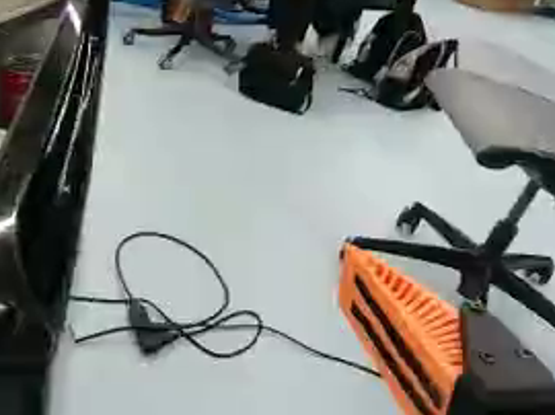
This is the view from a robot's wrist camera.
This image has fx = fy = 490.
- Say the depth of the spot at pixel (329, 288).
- 1.45 m
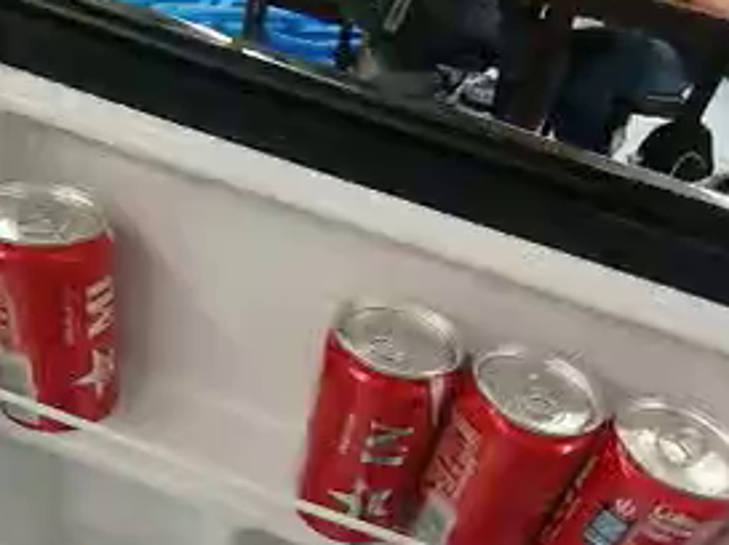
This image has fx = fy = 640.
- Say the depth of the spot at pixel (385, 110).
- 0.26 m
